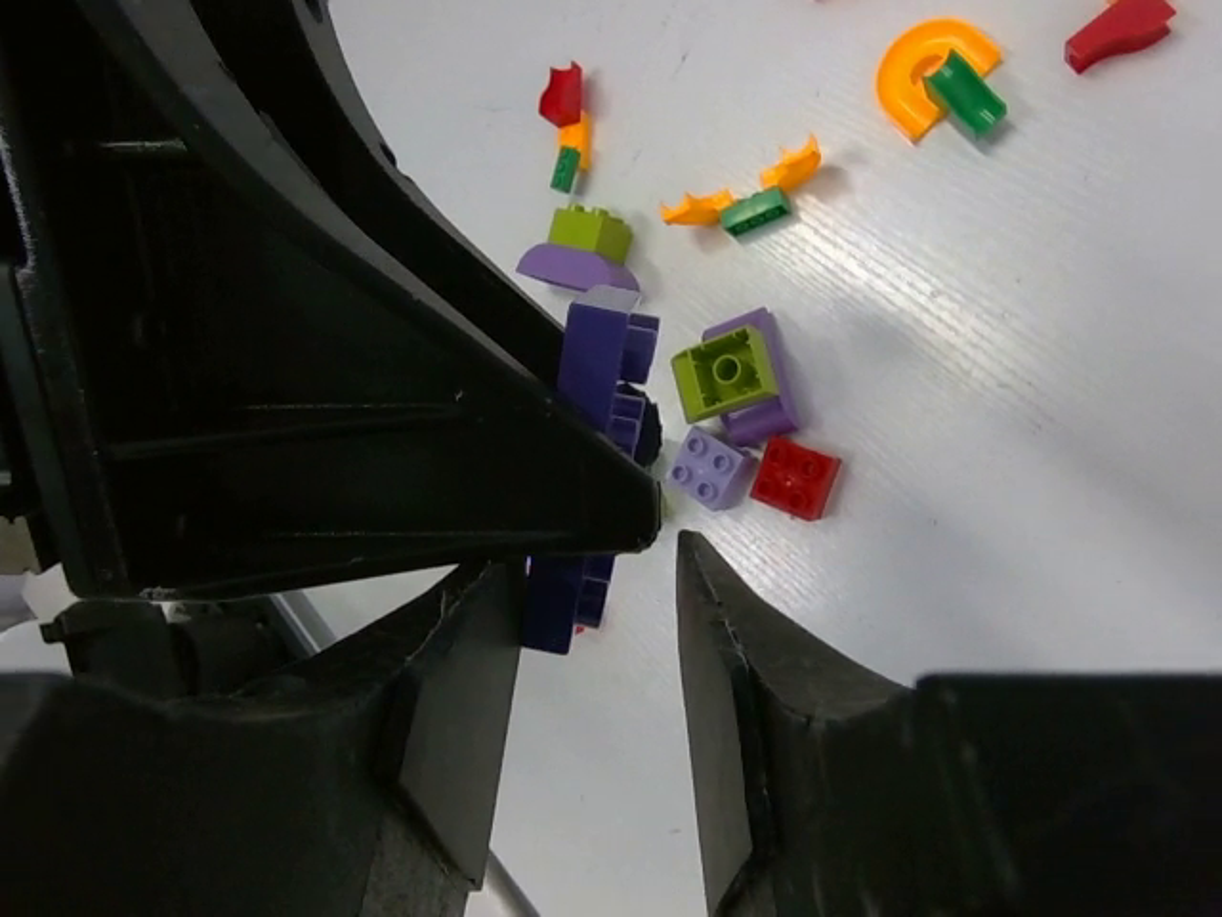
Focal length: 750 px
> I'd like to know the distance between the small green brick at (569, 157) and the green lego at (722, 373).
16 centimetres
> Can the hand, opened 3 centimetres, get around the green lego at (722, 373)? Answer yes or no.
no
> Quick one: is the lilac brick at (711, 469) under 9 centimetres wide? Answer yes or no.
yes
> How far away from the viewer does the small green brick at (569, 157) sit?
42 centimetres
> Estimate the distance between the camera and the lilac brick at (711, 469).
37 centimetres
